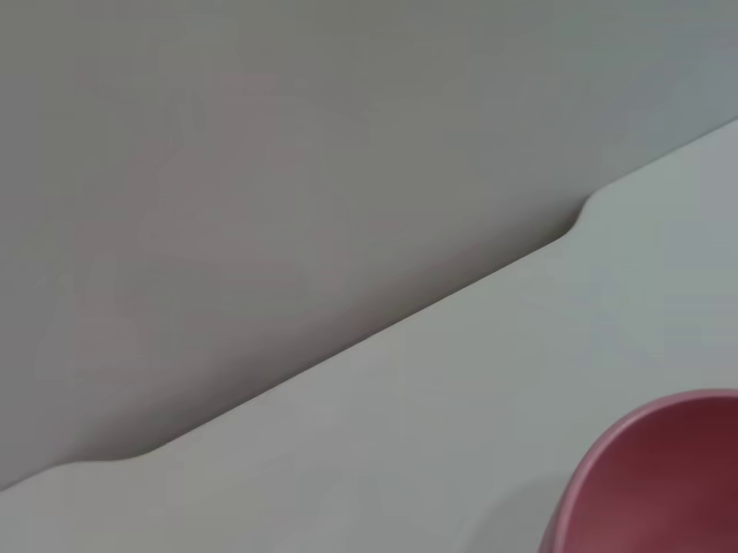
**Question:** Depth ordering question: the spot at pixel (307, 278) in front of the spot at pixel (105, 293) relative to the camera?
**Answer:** no

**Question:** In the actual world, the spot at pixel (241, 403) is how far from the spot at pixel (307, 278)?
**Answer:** 10.0 centimeters

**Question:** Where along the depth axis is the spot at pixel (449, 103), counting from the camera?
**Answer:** 40.3 centimeters

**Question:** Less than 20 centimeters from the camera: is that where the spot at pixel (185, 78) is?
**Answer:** no

